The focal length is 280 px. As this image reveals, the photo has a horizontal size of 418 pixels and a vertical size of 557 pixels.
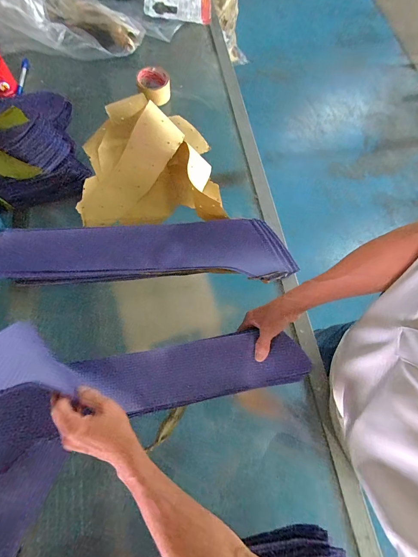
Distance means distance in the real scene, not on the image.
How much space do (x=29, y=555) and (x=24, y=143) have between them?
711mm

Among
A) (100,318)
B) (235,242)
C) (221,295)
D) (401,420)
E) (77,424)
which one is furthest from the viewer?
(221,295)

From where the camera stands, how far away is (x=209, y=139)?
73.6 centimetres

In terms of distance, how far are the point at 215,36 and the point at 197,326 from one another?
0.871 m

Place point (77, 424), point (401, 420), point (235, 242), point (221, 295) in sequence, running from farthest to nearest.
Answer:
point (221, 295)
point (235, 242)
point (77, 424)
point (401, 420)

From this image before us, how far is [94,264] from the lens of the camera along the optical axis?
0.553m

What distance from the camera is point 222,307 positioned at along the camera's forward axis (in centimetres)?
83.2

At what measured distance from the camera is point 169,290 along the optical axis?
0.800 metres

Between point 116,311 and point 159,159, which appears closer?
point 159,159

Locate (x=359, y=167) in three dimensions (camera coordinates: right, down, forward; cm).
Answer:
(80.0, -59.5, 152.9)

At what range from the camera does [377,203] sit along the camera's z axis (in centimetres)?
149.8

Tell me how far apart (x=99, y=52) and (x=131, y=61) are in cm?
8.6

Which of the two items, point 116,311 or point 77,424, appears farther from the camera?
point 116,311

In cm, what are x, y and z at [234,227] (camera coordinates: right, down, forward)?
(5.2, -10.8, 59.5)

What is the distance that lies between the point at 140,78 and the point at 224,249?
1.694 ft

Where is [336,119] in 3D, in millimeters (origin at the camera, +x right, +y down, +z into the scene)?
(705, -886, 1579)

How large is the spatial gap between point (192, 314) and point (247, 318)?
302mm

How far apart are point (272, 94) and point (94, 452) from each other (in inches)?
71.39

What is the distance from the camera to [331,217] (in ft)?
4.919

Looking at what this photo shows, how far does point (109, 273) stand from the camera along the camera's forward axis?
0.562m

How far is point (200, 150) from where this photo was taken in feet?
2.297

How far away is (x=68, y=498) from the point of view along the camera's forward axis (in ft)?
1.744

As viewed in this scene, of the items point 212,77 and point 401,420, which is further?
point 212,77
